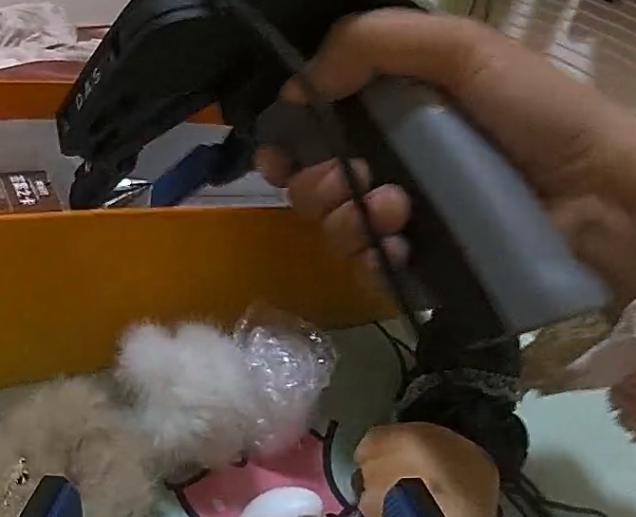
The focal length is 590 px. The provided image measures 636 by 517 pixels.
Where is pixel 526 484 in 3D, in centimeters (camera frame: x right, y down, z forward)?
(9.7, 9.7, 23.7)

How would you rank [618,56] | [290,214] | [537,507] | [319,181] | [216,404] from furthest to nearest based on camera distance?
[618,56] > [537,507] > [290,214] > [319,181] > [216,404]

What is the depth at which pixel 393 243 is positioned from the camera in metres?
0.161

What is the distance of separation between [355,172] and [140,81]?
0.076 metres

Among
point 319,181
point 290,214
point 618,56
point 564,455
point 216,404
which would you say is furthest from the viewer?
point 618,56

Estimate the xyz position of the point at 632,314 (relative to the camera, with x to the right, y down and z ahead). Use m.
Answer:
(0.088, 0.012, 0.145)

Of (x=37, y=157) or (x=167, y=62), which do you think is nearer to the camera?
(x=167, y=62)

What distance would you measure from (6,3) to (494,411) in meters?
1.408

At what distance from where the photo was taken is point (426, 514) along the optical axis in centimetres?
9.5

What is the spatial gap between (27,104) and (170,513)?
19.0 cm

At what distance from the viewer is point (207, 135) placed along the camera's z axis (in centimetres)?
31.9

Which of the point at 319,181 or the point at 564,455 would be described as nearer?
the point at 319,181

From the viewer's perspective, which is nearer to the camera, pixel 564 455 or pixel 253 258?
pixel 253 258

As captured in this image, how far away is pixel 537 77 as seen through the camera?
0.472 ft

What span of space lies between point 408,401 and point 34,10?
1207mm

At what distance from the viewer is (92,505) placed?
4.97 inches

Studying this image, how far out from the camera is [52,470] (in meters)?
0.126

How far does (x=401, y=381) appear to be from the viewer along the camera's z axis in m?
0.266

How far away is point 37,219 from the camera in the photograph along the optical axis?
13.8cm

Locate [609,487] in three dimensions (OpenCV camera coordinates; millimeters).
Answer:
(156, 110, 259)

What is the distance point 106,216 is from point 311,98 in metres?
0.067

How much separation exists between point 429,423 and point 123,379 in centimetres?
10.7

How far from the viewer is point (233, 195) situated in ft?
1.077
